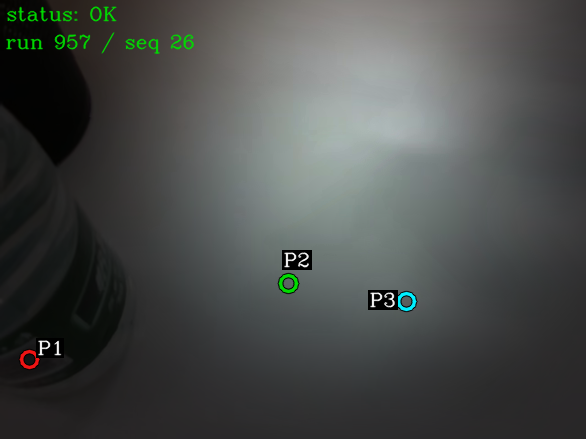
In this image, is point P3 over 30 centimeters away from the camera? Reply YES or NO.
NO

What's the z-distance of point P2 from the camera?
23.3 centimeters

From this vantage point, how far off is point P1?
16.0 centimeters

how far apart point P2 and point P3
4.9 centimeters

